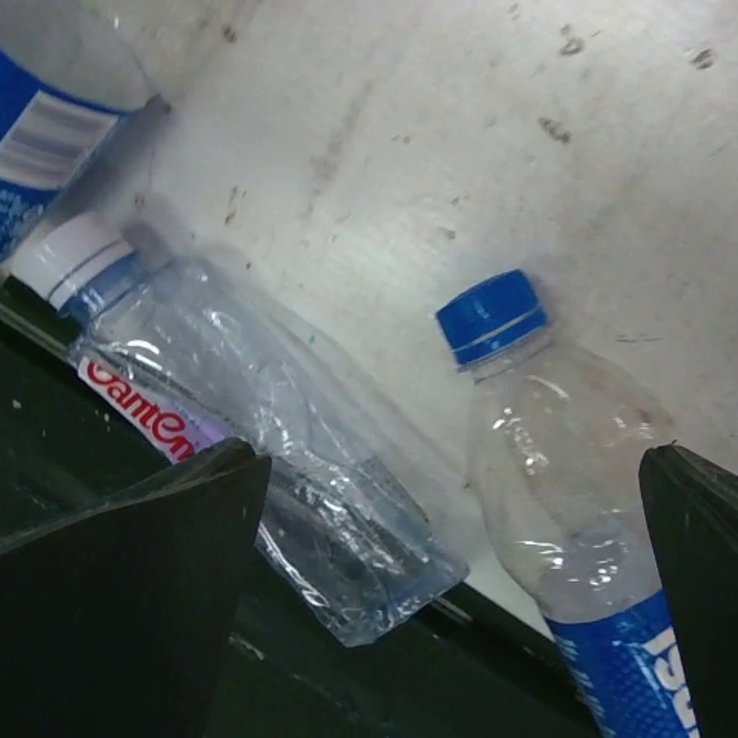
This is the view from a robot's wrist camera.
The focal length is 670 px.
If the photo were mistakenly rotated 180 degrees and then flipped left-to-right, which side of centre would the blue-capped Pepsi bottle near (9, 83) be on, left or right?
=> left
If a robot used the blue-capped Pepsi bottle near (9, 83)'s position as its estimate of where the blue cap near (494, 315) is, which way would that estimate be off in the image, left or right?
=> left
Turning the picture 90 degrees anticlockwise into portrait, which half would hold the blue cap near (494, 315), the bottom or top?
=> top
